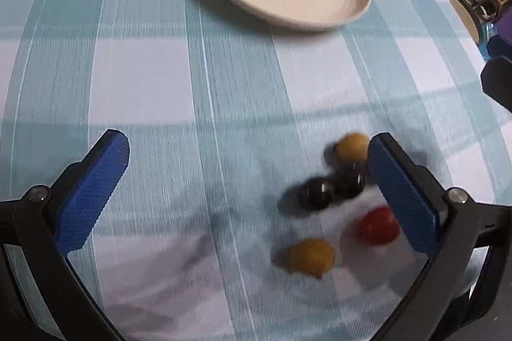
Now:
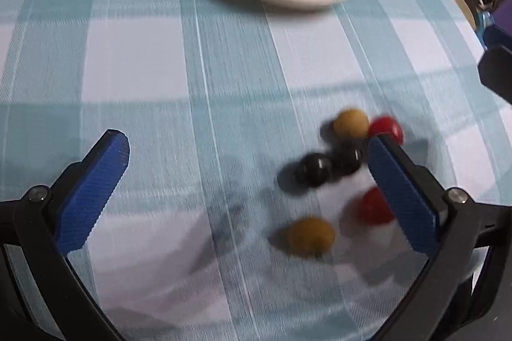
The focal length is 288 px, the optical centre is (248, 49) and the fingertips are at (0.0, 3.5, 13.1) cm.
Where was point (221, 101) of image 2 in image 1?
[226, 124]
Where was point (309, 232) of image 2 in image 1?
[311, 253]
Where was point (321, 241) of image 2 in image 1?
[322, 262]
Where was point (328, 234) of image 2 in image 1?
[329, 255]
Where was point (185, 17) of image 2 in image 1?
[191, 38]
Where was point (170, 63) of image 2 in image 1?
[176, 85]
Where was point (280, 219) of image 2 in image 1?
[283, 241]
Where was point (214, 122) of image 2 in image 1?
[219, 145]
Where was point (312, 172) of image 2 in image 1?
[315, 196]
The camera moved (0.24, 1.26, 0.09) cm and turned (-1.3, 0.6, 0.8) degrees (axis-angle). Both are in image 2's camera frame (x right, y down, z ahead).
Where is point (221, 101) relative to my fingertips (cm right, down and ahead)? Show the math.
Same point in image 1: (226, 124)
Lens distortion: too large to triangulate
Estimated depth ≈ 19.4 cm
Right of the camera = (x − centre x) × depth ÷ focal length = (221 − 248) × 19.4 ÷ 288 = -1.8 cm
Down from the camera = (y − centre y) × depth ÷ focal length = (101 − 49) × 19.4 ÷ 288 = 3.5 cm
From the fingertips = (right, down, depth) − fingertips = (-1.8, 3.5, 19.4) − (0.0, 3.5, 13.1) = (-1.8, 0.0, 6.3) cm
Between the fingers? no
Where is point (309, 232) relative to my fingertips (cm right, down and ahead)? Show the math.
Same point in image 1: (311, 253)
Lens distortion: too large to triangulate
Estimated depth ≈ 13.6 cm
Right of the camera ≈ 3.4 cm
Down from the camera ≈ 10.3 cm
From the fingertips = (right, down, depth) − fingertips = (3.4, 10.3, 13.6) − (0.0, 3.5, 13.1) = (3.4, 6.8, 0.5) cm
Between the fingers? no
